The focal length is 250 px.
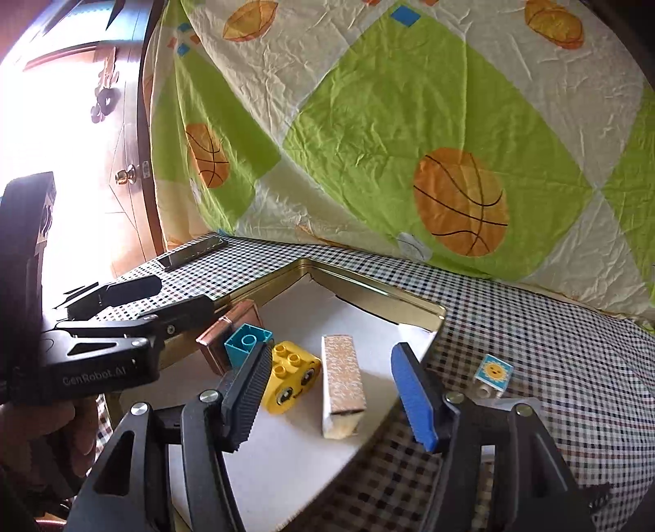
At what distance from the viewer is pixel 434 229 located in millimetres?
355

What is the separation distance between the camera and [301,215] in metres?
0.46

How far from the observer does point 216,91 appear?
38.4 cm

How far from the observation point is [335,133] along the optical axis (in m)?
0.34

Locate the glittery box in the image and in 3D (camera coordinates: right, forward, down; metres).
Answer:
(342, 379), at (0.008, 0.168, 0.068)

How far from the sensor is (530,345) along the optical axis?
0.783 feet

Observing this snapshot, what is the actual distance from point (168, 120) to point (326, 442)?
29.17 inches

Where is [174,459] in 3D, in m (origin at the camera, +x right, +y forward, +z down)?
(-0.119, 0.127, 0.135)

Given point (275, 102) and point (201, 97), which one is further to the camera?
point (201, 97)

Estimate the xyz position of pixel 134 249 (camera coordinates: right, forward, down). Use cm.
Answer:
(-73.1, 72.5, -12.1)

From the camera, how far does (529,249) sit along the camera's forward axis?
296 mm

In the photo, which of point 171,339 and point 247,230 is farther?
point 247,230

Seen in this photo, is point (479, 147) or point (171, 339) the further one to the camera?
point (479, 147)

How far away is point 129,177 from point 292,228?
0.59 metres

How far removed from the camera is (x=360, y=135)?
1.093ft

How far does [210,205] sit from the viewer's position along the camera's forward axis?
0.52 m

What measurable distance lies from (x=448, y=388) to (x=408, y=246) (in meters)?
0.26

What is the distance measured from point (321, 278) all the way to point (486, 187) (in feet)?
0.89
